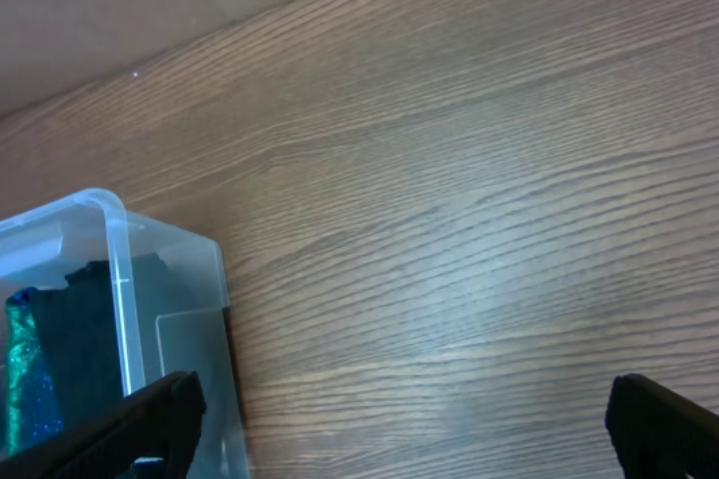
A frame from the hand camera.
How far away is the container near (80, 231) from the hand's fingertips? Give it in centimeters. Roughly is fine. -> Roughly 37 centimeters.
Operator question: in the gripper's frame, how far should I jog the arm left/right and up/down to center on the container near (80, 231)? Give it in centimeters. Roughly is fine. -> Left by 26 centimeters and down by 7 centimeters.
